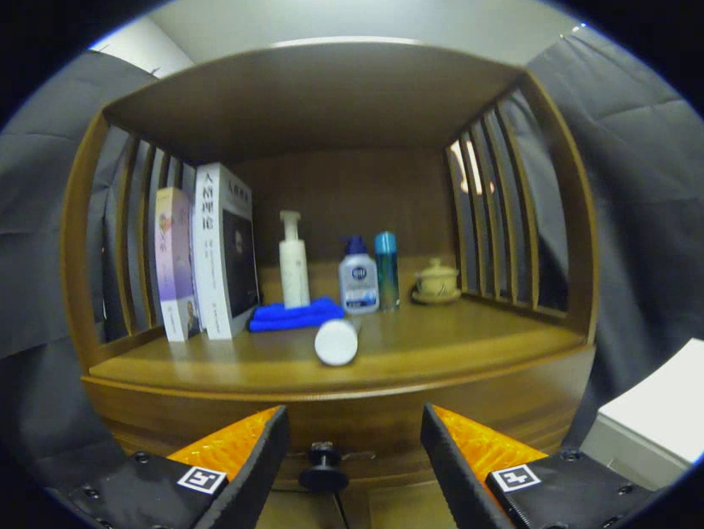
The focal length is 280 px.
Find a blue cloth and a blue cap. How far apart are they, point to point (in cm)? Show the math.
Blue cloth: pixel (274, 317), depth ≈ 37.1 cm
Blue cap: pixel (384, 239), depth ≈ 43.1 cm
Gap across the image ≈ 20.9 cm
Depth gap = 43.1 - 37.1 = 6.0 cm
Straight-line distance = √(gap across the image² + depth gap²) = √(20.9² + 6.0²) = 21.7 cm
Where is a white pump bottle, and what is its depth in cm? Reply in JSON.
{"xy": [294, 256], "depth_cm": 42.2}
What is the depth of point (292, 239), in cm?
43.2
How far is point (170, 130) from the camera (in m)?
0.27
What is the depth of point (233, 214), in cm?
35.9
